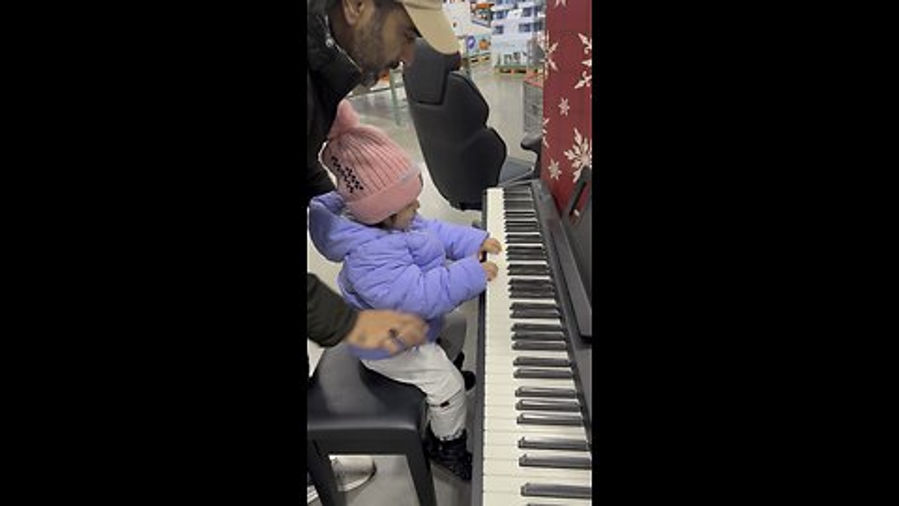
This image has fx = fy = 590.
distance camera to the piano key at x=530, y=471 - 31 in.
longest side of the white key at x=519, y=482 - 5 in.
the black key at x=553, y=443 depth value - 32 in.
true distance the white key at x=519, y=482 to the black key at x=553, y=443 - 3 in.
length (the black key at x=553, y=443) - 4 in.
